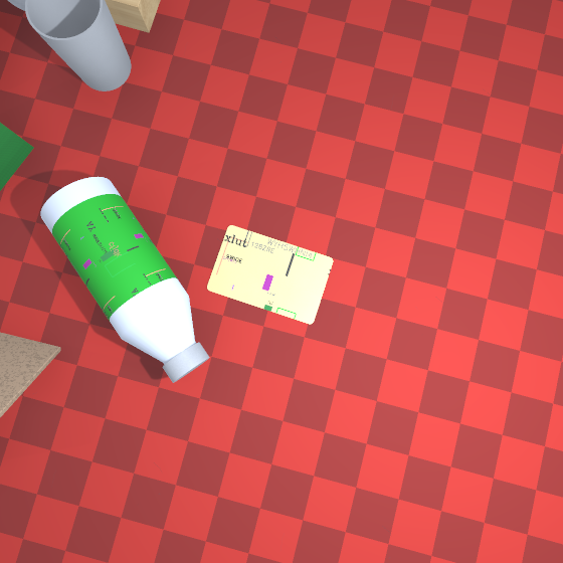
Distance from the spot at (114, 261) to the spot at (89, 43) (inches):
5.8 inches
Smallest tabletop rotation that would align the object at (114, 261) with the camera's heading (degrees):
37°
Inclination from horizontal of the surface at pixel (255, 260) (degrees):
0°
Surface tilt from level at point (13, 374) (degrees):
54°
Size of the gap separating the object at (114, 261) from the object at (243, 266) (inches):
0.8 inches
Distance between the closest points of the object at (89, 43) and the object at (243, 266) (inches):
5.7 inches
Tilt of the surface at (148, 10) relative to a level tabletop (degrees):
90°
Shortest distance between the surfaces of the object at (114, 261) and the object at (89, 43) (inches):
3.2 inches
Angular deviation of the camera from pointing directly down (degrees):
6°
